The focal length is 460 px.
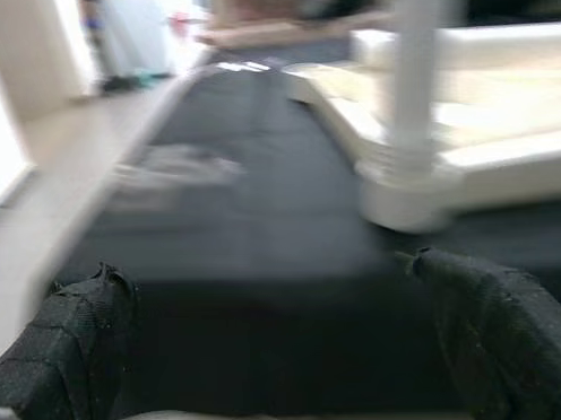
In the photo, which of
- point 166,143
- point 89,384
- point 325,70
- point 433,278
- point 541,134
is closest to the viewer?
point 89,384

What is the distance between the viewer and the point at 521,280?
79 mm

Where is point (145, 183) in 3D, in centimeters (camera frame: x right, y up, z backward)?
(-12.3, 2.4, -41.8)

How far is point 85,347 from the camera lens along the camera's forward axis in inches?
2.87

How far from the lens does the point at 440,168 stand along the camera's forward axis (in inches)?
11.79

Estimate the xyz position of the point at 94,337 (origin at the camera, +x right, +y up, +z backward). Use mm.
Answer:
(-32, -22, -77)

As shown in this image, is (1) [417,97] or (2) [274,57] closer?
(1) [417,97]

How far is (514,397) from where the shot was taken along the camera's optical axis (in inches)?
2.85

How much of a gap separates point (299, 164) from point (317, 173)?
2.8 cm

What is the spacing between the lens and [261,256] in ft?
0.995

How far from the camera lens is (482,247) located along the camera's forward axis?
11.50 inches

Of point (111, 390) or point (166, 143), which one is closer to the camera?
point (111, 390)

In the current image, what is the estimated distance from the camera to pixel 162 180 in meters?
0.423

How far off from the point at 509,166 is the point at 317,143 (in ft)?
0.645

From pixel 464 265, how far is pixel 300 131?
0.436m

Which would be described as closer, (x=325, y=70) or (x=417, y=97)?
(x=417, y=97)

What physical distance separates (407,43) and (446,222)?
0.399 ft

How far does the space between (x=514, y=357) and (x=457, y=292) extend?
19 millimetres

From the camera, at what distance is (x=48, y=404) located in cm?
6.2

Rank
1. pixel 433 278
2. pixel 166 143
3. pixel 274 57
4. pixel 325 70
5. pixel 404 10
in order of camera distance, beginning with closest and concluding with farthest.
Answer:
pixel 433 278, pixel 404 10, pixel 166 143, pixel 325 70, pixel 274 57

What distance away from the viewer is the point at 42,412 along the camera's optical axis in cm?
6.1

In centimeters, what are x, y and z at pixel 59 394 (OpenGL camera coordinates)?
(-3.2, -2.7, -6.5)

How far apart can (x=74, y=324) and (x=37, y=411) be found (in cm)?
1.6
